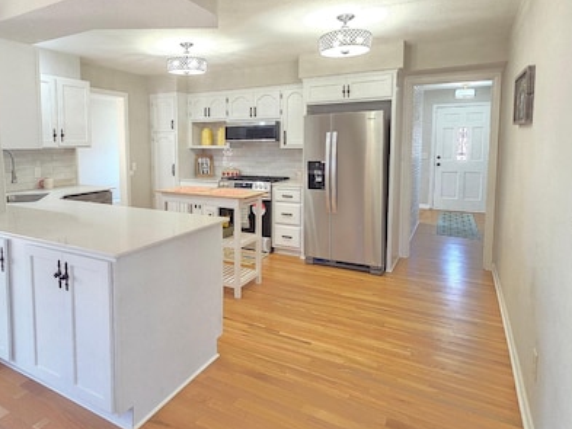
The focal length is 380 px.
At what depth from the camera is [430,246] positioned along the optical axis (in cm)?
554

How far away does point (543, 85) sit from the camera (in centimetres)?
206

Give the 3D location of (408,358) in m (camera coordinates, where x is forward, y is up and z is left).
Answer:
(2.72, -0.90, -0.74)

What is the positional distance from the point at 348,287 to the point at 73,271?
2.72 metres

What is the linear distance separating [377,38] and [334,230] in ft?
6.66

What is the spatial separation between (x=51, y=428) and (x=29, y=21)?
2.21 meters

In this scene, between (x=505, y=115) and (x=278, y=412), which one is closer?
(x=278, y=412)

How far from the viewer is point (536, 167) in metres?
2.20

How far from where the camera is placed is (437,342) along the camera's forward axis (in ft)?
9.70

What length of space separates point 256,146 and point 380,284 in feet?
8.01

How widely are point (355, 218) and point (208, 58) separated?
2.54 meters

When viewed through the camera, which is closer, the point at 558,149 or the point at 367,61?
the point at 558,149

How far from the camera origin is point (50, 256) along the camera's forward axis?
1798mm

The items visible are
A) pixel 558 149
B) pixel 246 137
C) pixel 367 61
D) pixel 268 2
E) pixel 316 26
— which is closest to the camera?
pixel 558 149

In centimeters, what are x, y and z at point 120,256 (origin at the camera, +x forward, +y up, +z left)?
(162, -18, 74)

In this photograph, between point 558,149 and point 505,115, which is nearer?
point 558,149

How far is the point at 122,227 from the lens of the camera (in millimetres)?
2091

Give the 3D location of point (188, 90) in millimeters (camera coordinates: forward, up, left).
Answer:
(5259, 1810, 1430)

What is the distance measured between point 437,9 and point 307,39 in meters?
1.18

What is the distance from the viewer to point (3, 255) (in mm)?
1959

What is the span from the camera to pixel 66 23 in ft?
6.67

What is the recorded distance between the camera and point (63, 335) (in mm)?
1844

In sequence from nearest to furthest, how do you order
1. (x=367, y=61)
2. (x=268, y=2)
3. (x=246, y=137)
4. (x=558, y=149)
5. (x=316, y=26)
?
(x=558, y=149)
(x=268, y=2)
(x=316, y=26)
(x=367, y=61)
(x=246, y=137)
